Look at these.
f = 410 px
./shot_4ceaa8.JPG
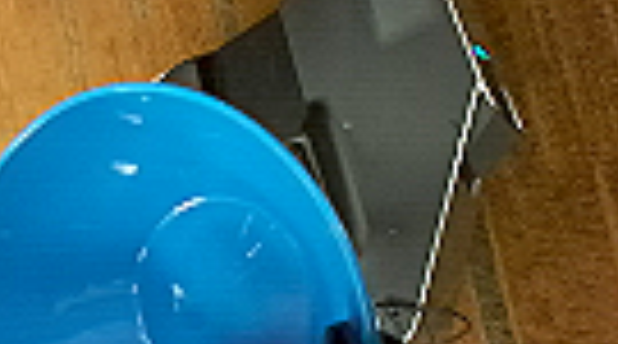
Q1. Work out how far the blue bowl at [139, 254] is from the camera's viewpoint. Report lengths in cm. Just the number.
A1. 19.6

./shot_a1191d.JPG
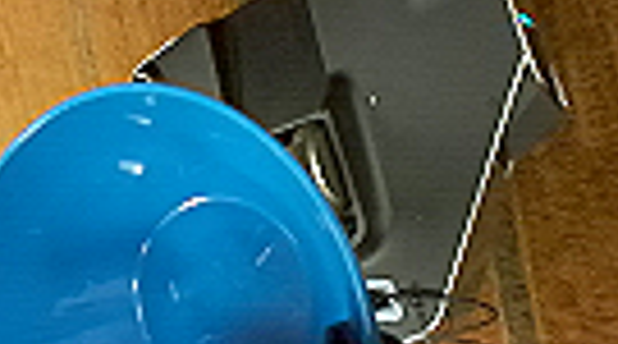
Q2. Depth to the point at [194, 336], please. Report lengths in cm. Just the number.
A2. 19.0

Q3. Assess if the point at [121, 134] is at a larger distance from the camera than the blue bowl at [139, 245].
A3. no

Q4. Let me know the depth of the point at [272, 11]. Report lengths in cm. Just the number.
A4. 64.0

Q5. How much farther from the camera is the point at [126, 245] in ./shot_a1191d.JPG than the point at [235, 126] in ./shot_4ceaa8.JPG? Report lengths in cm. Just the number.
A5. 6.1

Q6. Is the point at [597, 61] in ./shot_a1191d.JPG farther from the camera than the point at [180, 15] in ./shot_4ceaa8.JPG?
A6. no

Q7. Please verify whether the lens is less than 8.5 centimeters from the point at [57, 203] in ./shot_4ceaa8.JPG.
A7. no

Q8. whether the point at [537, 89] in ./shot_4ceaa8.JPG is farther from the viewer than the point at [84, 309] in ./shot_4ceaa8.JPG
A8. yes

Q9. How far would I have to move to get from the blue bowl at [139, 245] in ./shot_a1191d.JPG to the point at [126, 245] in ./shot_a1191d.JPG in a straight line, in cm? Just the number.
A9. 0.6

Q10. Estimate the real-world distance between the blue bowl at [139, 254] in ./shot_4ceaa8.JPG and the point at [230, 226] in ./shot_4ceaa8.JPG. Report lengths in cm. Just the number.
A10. 5.0

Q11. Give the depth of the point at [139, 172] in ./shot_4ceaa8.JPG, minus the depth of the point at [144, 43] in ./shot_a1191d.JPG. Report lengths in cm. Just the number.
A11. -93.0

